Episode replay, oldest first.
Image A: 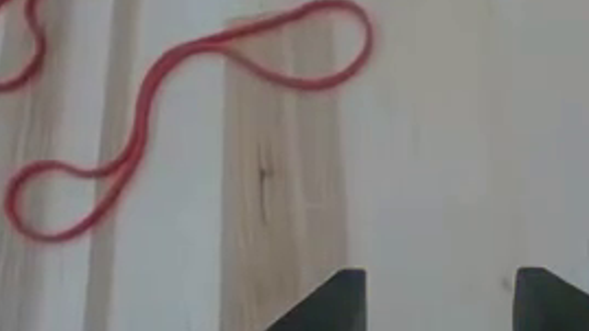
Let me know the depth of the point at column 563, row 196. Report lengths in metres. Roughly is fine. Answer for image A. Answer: 0.20
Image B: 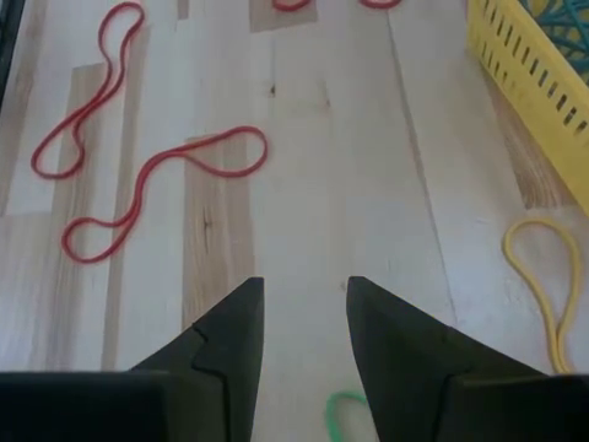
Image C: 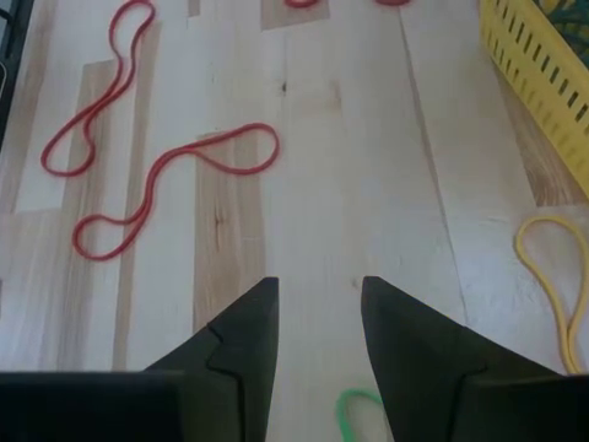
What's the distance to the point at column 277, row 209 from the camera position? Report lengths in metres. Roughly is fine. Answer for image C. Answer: 0.22
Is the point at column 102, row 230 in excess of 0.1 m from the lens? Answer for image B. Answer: yes
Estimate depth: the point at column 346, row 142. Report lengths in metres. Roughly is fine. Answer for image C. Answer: 0.23
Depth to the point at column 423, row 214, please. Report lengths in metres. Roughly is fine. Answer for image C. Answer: 0.21
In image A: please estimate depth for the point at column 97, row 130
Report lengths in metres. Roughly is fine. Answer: 0.25
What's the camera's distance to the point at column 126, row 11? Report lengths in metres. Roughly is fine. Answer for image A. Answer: 0.27
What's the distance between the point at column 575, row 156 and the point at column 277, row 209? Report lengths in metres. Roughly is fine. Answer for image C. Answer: 0.14
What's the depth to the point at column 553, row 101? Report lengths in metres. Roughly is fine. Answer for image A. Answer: 0.21
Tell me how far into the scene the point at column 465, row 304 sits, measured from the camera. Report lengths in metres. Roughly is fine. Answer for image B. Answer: 0.19
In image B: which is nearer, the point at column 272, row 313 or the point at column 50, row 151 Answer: point at column 272, row 313
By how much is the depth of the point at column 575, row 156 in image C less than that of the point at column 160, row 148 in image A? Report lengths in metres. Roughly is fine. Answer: 0.06
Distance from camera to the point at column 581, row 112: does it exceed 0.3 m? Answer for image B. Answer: no
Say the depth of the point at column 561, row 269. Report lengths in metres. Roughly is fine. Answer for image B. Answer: 0.19
